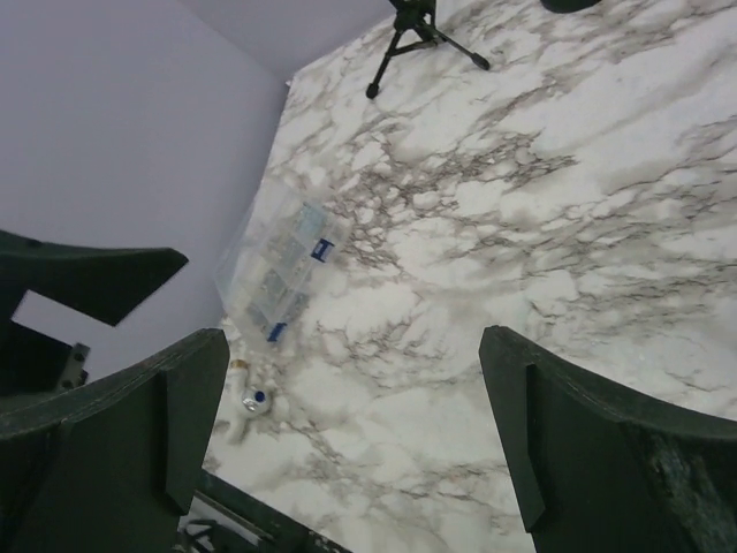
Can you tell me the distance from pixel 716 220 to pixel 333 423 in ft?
1.28

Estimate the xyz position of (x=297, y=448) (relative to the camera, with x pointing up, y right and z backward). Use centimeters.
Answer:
(-19.5, -8.5, -51.8)

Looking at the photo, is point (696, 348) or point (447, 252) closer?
point (696, 348)

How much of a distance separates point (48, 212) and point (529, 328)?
63.7 centimetres

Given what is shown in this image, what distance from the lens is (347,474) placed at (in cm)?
45.7

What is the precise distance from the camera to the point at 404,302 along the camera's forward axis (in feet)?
1.58

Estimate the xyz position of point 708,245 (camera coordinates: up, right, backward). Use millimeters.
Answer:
(23, 234, -310)

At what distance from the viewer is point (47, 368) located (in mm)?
256

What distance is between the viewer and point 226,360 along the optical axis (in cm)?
14.9

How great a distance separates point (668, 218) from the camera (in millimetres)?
334

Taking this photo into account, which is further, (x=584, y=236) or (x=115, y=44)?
(x=115, y=44)

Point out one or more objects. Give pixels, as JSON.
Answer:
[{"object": "crumpled clear plastic container", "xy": [280, 267]}]

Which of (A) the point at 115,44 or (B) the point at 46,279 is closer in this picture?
(B) the point at 46,279

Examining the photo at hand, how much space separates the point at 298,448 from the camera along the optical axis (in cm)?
51.6

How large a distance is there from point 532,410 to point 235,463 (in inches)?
22.29

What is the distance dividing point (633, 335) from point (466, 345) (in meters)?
0.14

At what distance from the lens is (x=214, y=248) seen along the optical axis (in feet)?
2.58

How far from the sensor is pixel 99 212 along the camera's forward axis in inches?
25.99
